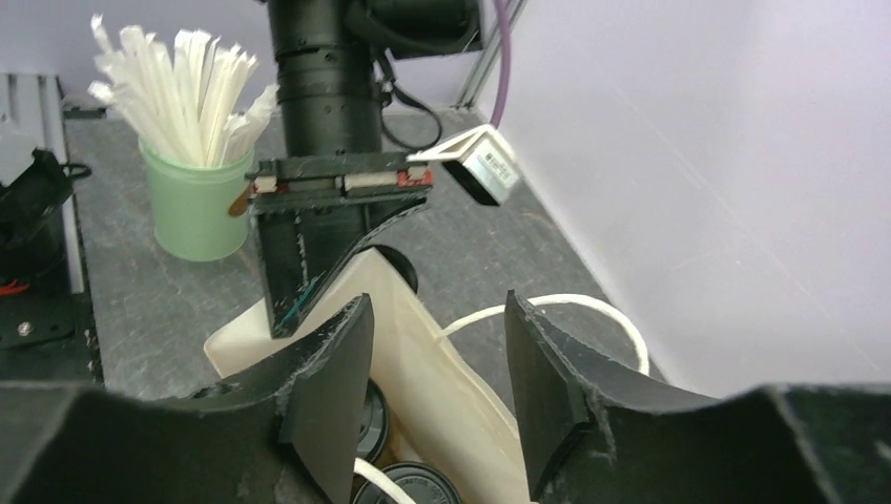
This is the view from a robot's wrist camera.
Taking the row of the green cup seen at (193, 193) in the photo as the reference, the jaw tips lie below it.
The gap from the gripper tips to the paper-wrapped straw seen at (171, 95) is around 44 cm.
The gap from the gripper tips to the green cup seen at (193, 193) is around 41 cm.
